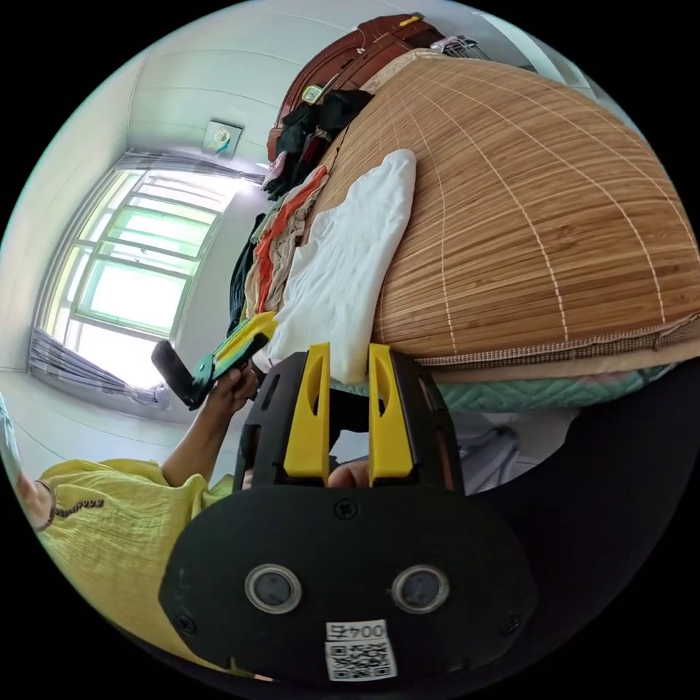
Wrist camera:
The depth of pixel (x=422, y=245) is 19 cm.
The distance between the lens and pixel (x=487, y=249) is 12 cm.
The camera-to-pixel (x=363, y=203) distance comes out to 33 cm.
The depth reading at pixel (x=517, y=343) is 10 cm.
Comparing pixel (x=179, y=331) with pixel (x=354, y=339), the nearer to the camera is pixel (x=354, y=339).
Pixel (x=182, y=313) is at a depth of 173 cm.
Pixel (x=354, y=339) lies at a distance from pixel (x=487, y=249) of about 15 cm.
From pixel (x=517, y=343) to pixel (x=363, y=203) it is 37 cm.
